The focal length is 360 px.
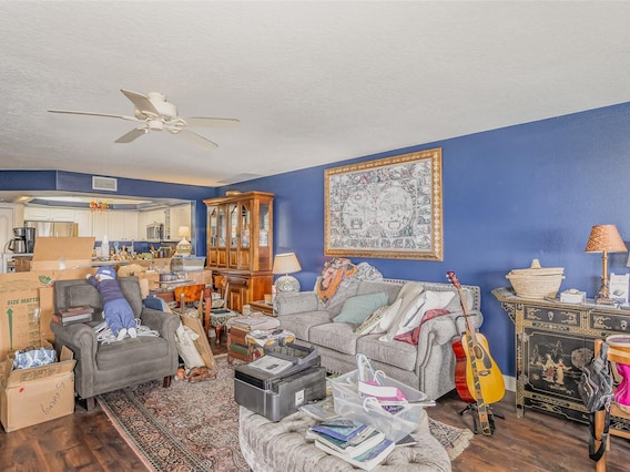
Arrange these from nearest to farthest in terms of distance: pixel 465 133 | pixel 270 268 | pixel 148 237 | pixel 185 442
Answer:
pixel 185 442 → pixel 465 133 → pixel 270 268 → pixel 148 237

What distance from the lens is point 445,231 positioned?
12.5ft

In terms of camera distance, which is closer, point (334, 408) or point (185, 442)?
point (334, 408)

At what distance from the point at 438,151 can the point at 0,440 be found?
429 centimetres

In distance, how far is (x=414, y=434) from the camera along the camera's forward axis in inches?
63.3

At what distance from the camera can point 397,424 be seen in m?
1.58

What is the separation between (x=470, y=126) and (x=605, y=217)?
129 cm

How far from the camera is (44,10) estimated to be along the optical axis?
158 cm

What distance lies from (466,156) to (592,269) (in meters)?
1.44

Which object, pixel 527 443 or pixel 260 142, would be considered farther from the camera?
pixel 260 142

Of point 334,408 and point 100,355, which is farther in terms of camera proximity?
point 100,355

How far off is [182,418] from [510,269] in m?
3.03

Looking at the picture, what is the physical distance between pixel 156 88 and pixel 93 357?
6.84 ft

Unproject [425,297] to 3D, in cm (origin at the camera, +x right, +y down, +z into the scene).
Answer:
(94, 53, 316)

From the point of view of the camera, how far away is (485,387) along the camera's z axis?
2.61 m

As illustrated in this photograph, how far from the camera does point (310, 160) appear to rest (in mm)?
4789

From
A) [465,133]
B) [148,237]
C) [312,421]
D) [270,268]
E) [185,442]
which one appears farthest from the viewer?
[148,237]

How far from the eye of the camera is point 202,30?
5.79 feet

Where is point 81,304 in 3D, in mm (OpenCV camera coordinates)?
(-2171, 633, 3316)

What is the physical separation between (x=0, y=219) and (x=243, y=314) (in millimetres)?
5433

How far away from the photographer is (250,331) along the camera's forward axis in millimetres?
3650

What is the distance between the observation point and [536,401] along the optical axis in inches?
110

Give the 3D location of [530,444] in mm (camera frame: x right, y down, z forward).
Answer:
(1404, 1364, 2431)
